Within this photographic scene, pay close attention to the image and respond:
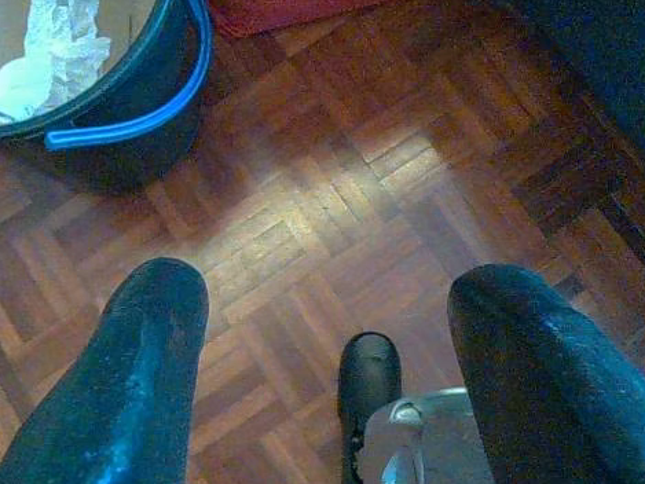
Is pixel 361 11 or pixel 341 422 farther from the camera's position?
pixel 361 11

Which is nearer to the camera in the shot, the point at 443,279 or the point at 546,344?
the point at 546,344

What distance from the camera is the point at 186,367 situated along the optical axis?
7.8 cm

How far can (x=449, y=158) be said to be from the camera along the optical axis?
2.291ft

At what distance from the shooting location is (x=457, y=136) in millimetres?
704

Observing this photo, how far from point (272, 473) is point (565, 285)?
1.343ft

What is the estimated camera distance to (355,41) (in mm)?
726

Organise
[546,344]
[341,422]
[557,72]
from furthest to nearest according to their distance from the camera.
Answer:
[557,72], [341,422], [546,344]

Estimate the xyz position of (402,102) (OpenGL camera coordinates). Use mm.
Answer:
(99, 176, -712)

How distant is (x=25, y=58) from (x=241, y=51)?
26.6 cm

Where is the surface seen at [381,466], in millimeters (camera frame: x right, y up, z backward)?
(36, -138, -338)

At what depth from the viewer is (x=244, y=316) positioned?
2.171ft

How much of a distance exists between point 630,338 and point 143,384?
716mm

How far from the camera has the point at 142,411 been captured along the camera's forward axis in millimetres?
60

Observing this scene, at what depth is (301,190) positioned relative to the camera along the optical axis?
691 millimetres

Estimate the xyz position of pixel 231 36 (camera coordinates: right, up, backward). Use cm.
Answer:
(-12.0, 27.0, -72.6)

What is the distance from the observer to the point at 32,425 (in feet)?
0.187

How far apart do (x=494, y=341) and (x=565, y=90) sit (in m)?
0.717

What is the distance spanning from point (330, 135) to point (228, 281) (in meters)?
0.223

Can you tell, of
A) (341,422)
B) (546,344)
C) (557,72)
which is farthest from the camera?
(557,72)

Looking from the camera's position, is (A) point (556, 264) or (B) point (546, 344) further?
(A) point (556, 264)

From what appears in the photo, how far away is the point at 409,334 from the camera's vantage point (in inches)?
25.94

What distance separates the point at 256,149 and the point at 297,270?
0.163 meters
